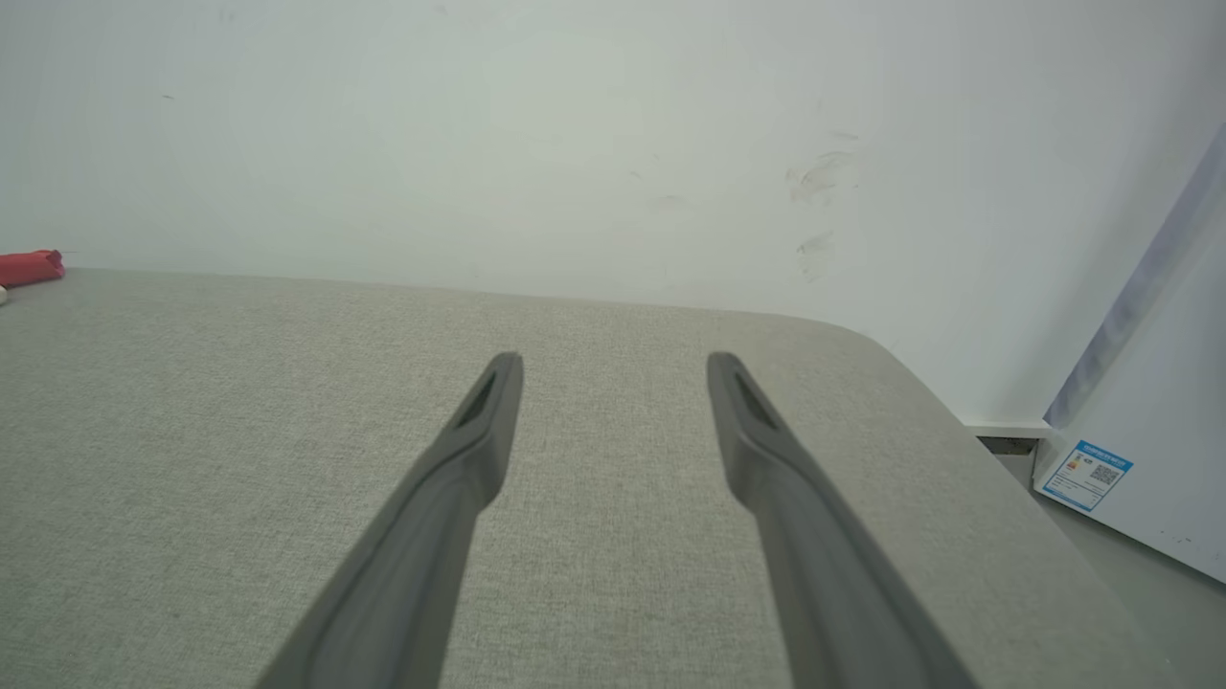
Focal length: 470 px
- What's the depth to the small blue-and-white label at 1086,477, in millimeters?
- 657 mm
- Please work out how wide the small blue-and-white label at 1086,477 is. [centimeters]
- 9.8 cm
